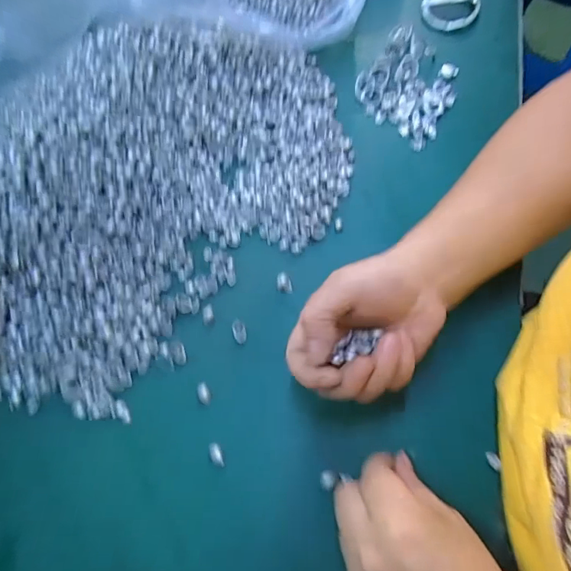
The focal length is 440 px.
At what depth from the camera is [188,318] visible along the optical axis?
1.169ft

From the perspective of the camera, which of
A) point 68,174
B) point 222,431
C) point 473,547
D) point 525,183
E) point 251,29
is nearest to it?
point 473,547

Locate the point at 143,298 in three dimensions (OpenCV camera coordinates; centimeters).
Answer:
(-11.5, 1.0, 36.2)

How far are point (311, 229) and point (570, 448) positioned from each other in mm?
239

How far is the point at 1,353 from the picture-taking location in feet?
1.127

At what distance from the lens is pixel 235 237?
386 millimetres

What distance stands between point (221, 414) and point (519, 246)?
9.43 inches

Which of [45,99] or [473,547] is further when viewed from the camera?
[45,99]

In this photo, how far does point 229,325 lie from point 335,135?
208 millimetres

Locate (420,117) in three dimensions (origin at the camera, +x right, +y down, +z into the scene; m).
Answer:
(0.129, -0.160, 0.423)

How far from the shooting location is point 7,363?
1.126ft

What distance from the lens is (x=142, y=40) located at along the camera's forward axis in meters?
0.412

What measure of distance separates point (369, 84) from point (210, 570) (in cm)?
43.5

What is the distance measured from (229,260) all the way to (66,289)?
0.132m

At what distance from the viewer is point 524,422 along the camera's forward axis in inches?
9.82

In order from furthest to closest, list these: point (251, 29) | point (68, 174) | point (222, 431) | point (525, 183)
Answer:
point (251, 29) > point (68, 174) > point (222, 431) > point (525, 183)

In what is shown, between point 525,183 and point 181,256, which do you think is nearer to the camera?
point 525,183

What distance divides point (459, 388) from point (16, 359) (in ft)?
1.103

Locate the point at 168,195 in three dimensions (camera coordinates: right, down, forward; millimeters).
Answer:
(-105, -80, 396)

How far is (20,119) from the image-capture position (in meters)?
0.379

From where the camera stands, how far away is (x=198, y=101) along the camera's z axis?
424 mm

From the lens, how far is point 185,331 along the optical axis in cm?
35.0

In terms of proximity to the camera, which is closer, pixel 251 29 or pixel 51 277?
pixel 51 277
